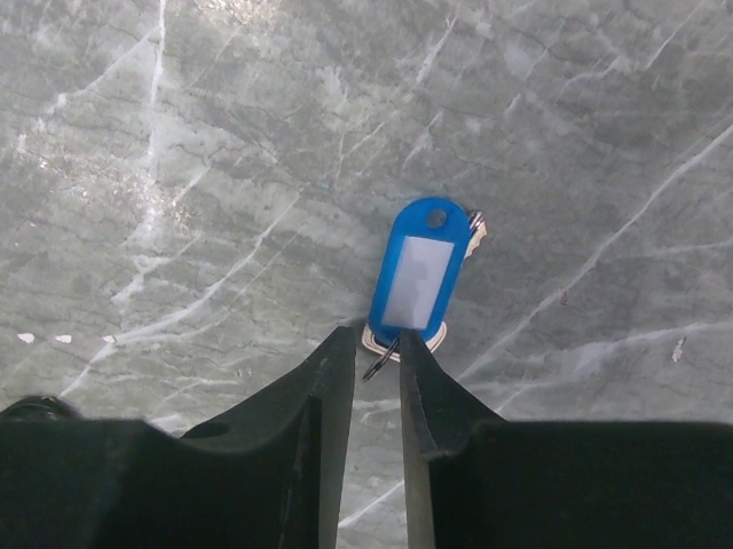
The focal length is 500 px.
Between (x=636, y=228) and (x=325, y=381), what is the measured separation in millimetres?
104

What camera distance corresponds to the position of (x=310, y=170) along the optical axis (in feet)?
0.44

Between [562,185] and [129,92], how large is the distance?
116 millimetres

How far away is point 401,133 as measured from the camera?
0.13 meters

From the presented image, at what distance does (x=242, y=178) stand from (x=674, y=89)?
0.12 meters

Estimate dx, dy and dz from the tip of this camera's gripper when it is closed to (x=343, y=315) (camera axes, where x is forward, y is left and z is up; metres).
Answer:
(0.004, 0.010, 0.005)

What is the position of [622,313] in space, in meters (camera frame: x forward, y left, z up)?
(0.154, -0.082, -0.013)

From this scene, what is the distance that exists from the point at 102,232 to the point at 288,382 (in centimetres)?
8.0

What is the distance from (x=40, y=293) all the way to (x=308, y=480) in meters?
0.12

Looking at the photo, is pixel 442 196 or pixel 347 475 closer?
pixel 442 196

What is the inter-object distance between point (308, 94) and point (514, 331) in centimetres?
9.4

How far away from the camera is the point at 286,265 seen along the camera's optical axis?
0.480 ft

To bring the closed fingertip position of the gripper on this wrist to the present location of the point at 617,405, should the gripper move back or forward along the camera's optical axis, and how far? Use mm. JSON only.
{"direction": "forward", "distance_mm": 20}

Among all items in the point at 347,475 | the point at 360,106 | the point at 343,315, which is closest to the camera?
the point at 360,106

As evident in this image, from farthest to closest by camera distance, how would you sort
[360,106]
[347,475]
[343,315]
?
1. [347,475]
2. [343,315]
3. [360,106]

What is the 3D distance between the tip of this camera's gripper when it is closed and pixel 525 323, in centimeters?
4.8

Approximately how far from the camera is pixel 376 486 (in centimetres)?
18.4

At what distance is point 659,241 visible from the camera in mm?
144

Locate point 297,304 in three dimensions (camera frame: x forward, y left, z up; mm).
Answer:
(152, 21, -9)

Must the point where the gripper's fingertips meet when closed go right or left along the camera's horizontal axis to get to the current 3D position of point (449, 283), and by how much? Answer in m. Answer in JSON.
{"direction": "right", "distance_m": 0.022}

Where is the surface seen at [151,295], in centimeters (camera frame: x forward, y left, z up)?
(15.0, 6.3, -0.6)

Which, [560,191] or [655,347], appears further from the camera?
[655,347]

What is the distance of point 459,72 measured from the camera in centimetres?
12.4

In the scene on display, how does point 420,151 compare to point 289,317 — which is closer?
point 420,151

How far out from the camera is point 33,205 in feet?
0.45

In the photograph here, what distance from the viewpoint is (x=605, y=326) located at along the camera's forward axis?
0.16 metres

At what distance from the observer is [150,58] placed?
0.12 metres
